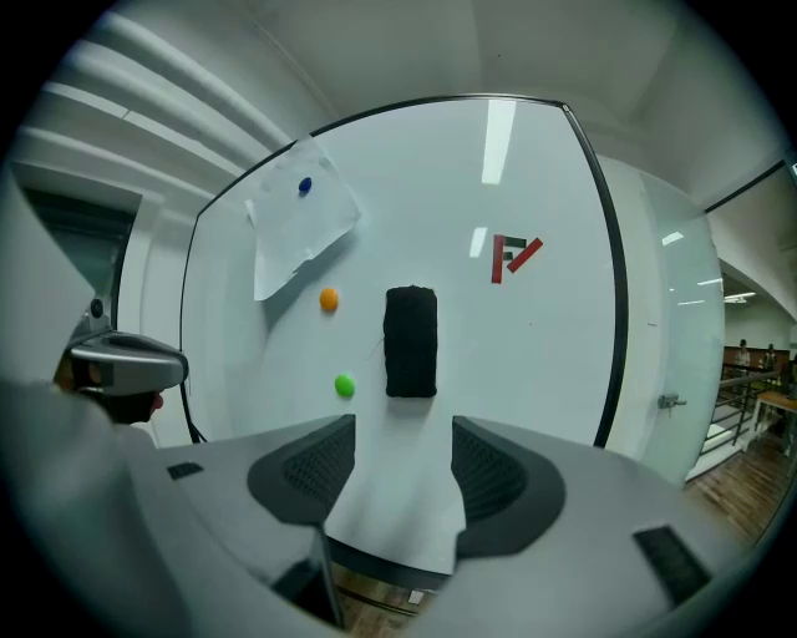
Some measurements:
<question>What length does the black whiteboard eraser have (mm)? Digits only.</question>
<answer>112</answer>
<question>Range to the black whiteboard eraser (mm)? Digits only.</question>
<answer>186</answer>
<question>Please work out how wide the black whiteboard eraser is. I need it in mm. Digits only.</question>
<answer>55</answer>
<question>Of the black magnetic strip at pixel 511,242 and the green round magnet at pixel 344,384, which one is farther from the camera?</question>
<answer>green round magnet</answer>
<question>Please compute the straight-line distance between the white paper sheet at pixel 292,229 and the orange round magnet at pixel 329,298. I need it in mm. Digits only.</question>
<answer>159</answer>
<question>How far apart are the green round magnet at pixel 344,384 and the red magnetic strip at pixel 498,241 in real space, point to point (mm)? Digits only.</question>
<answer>258</answer>
